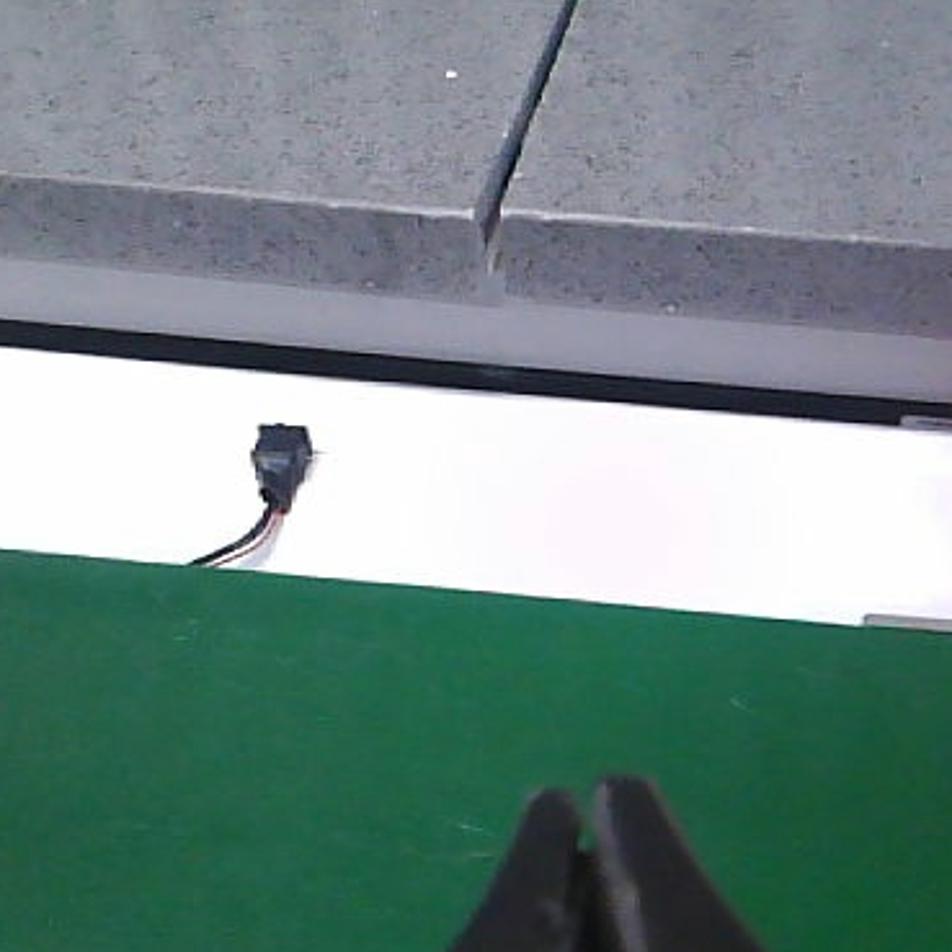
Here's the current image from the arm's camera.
how much to nudge the hand left or right for the green belt located at (x=274, y=746)
Give it in mm. No need to be exact.
Answer:
88 millimetres left.
depth of the green belt located at (x=274, y=746)
Give it in mm. No need to be exact.
Answer:
About 349 millimetres.
